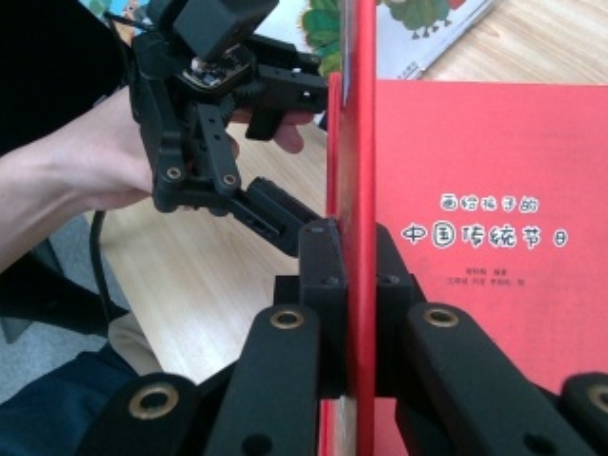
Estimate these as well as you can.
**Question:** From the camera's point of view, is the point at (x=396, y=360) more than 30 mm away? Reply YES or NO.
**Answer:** YES

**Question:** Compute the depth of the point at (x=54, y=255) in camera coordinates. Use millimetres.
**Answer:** 1431 mm

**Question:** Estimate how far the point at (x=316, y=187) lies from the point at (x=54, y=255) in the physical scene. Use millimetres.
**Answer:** 1387 mm

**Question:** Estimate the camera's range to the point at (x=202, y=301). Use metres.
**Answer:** 0.380 m

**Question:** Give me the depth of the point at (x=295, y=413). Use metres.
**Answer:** 0.051 m

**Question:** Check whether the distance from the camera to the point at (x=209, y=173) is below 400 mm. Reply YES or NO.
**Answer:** YES

